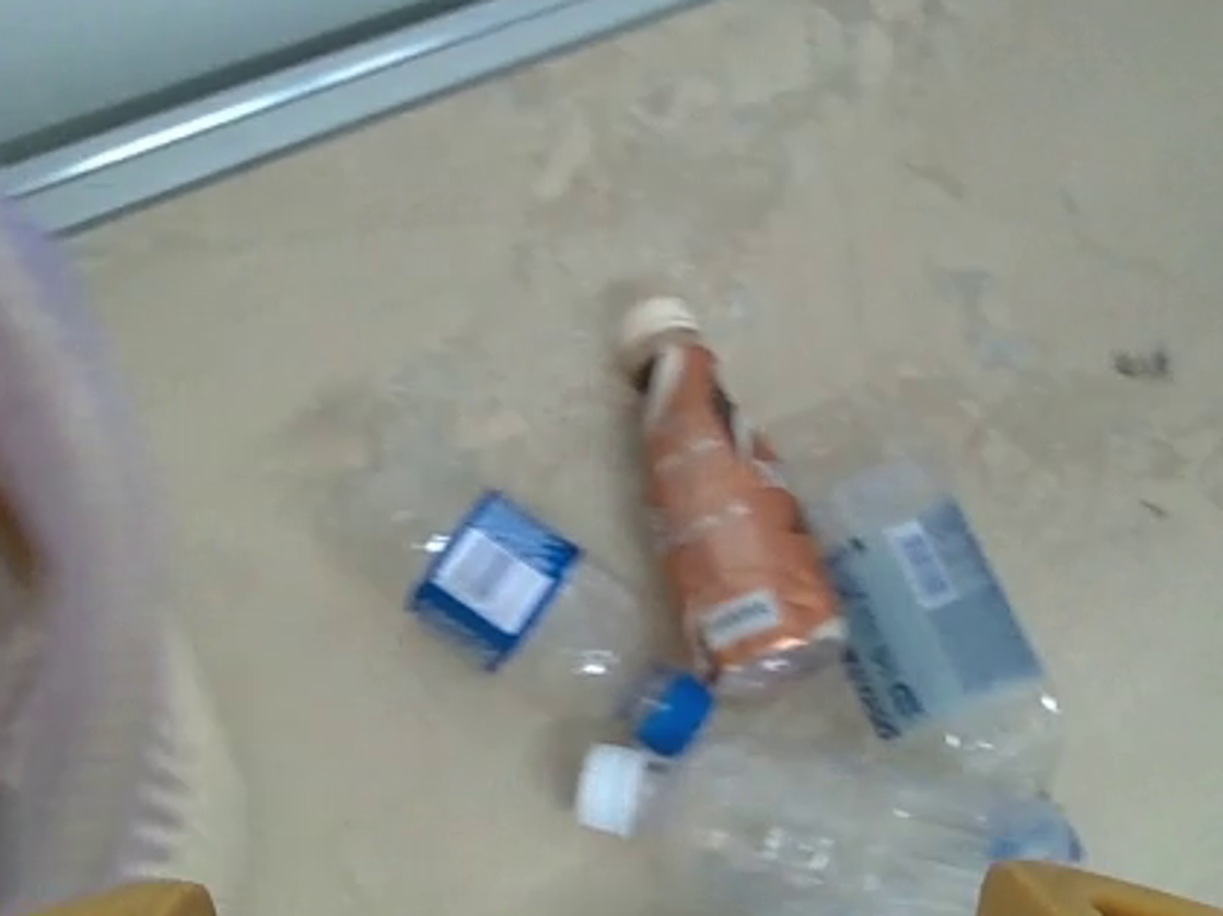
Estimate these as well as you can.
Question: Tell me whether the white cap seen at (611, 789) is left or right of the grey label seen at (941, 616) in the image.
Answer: Left.

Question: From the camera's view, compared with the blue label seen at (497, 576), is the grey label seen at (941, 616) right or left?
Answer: Right.

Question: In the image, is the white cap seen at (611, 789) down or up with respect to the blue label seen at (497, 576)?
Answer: Down.

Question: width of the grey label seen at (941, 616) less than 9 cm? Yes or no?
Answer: Yes.

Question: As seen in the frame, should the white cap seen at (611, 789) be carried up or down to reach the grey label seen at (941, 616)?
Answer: Up.

